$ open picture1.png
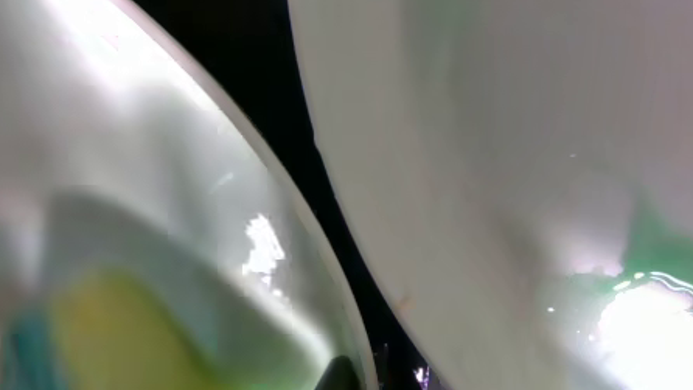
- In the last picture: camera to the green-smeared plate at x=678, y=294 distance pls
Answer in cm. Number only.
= 8.3
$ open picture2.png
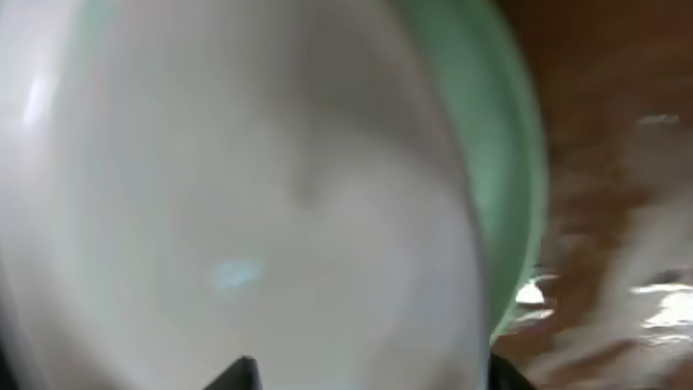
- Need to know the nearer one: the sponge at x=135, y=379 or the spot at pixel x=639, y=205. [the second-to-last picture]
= spot at pixel x=639, y=205
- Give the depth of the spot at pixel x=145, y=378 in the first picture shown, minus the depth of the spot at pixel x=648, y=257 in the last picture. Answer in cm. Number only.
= -4.3
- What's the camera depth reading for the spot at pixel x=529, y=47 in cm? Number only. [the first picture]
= 7.4
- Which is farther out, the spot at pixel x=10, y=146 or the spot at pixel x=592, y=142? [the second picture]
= spot at pixel x=10, y=146
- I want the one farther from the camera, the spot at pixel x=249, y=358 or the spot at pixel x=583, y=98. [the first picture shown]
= spot at pixel x=249, y=358
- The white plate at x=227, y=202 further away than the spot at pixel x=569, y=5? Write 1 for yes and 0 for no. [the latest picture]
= 1
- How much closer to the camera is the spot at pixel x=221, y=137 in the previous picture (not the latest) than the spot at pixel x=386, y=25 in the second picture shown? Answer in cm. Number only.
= 6.6
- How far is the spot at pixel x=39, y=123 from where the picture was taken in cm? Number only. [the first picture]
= 9.2
